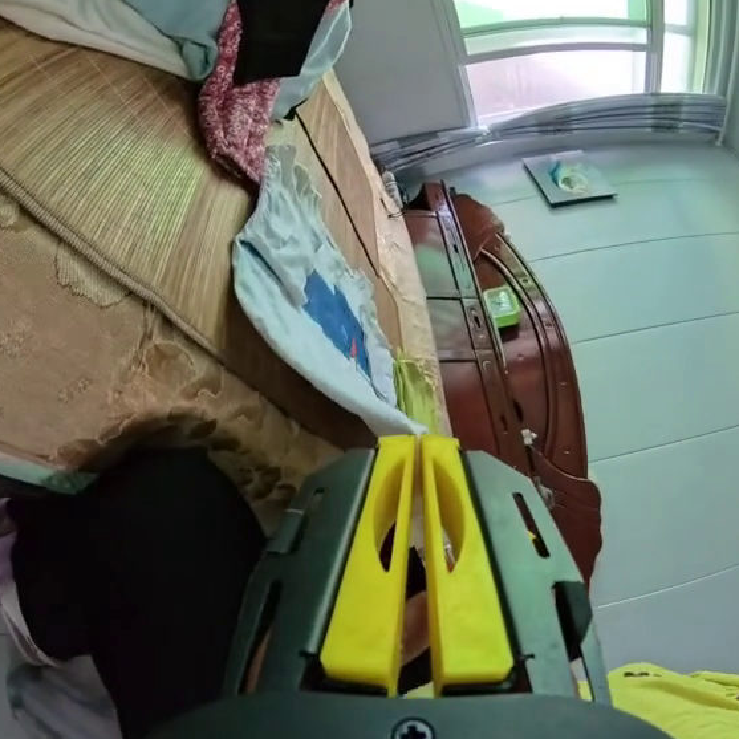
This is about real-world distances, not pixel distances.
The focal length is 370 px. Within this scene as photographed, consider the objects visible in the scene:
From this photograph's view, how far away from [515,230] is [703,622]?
8.278 feet

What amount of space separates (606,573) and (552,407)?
31.25 inches

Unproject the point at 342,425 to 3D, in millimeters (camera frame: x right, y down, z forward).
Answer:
(-46, 93, 631)

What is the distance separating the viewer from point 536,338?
1810mm

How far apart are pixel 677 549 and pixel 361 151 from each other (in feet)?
7.847

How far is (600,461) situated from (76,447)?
5.960 ft

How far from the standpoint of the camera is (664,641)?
0.971 m

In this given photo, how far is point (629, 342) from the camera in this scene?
1.694 meters

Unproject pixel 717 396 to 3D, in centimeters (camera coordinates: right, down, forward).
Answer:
(172.6, 3.9, 136.8)

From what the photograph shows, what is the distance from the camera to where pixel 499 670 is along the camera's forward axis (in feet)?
0.160

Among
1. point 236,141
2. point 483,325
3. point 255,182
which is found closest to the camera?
point 236,141

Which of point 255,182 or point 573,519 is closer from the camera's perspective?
point 255,182

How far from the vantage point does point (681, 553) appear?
1125mm

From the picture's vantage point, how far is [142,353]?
0.304m

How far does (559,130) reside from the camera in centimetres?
248.1

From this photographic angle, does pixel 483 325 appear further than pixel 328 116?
Yes

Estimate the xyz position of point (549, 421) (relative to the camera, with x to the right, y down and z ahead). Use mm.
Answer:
(812, 212, 1554)

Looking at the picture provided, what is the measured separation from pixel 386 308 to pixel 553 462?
95.3 cm

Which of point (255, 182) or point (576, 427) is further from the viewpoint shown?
point (576, 427)

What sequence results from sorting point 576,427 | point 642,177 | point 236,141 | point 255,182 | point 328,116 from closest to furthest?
point 236,141 → point 255,182 → point 328,116 → point 576,427 → point 642,177

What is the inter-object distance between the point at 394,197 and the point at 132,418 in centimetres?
230.4

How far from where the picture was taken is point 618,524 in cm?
130.3

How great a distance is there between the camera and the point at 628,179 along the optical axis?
7.275 ft
